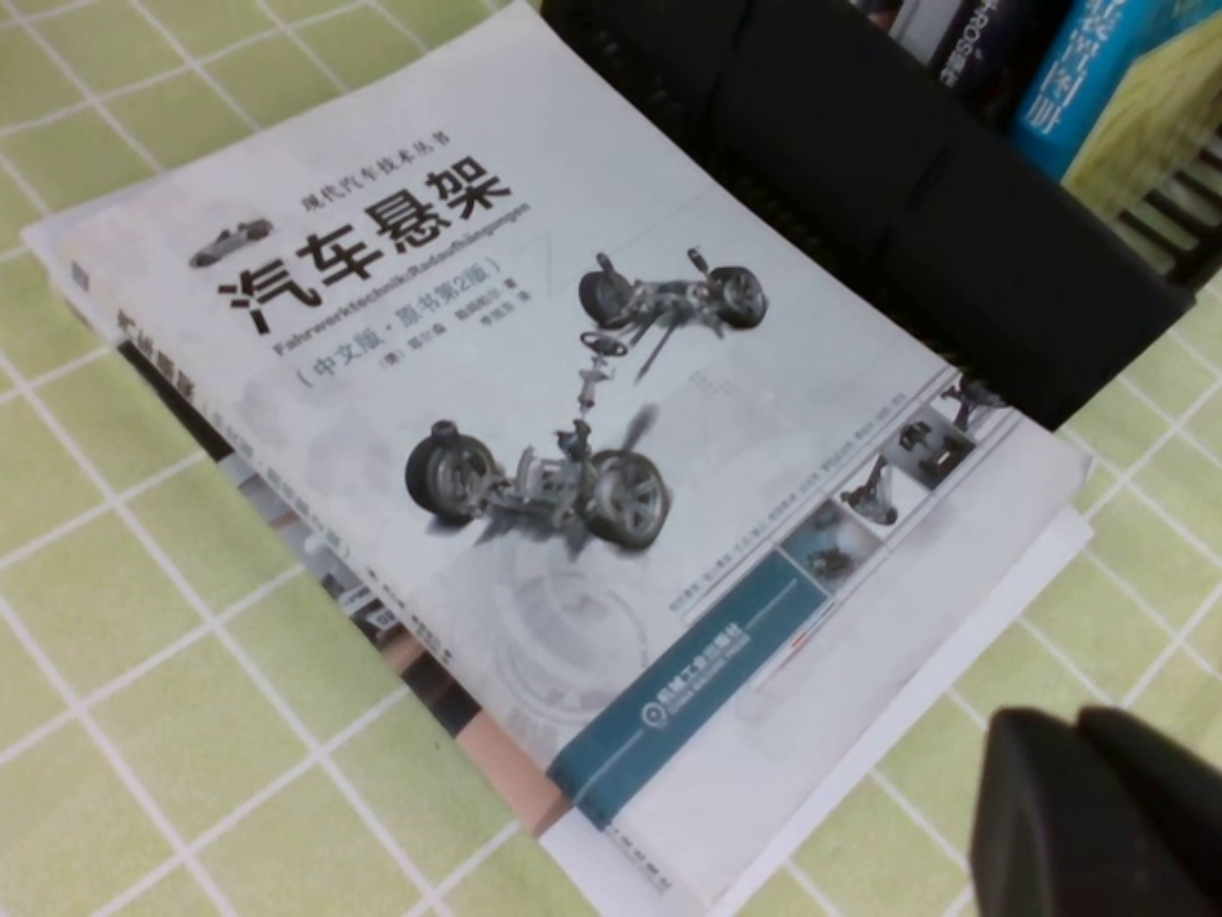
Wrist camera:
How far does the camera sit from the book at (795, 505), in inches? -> Around 13.5 inches.
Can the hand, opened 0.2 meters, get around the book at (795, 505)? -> no
